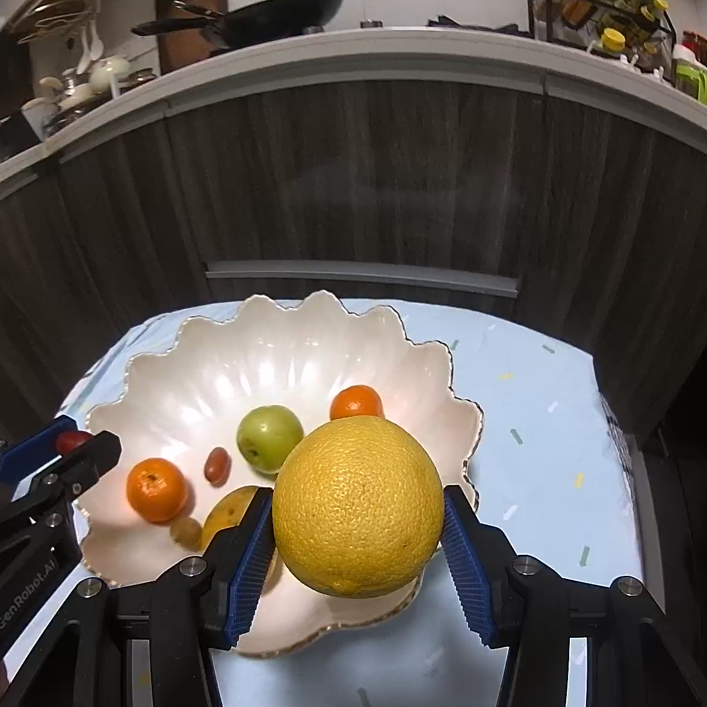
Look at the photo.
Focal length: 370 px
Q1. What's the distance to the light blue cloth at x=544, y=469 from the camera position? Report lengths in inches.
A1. 10.1

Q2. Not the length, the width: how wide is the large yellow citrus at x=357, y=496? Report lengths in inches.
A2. 1.9

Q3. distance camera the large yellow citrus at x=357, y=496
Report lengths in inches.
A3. 3.6

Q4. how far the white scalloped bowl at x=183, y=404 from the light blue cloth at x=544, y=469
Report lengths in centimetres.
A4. 30.3

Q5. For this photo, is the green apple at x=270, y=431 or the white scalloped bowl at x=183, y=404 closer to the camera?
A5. green apple

